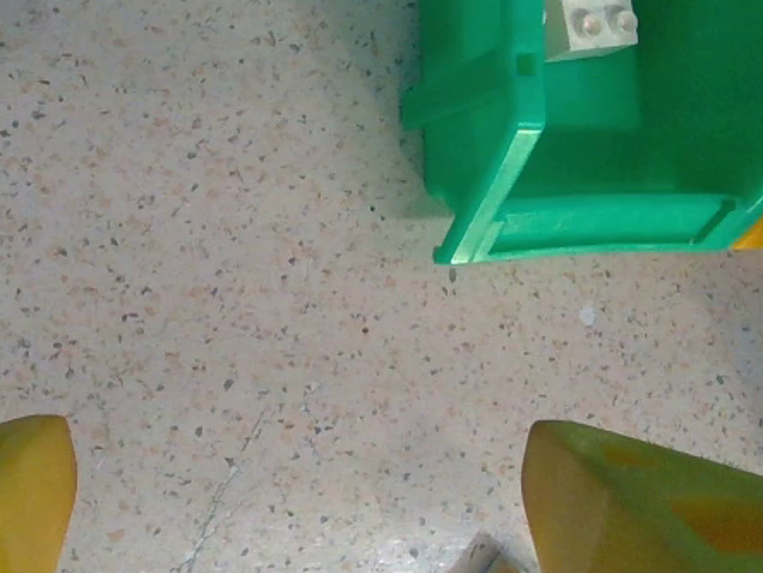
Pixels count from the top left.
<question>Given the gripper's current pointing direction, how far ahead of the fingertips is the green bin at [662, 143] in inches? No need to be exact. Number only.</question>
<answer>7</answer>
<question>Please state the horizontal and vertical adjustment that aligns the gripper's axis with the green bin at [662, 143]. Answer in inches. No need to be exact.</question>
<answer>6 right, then 1 down</answer>
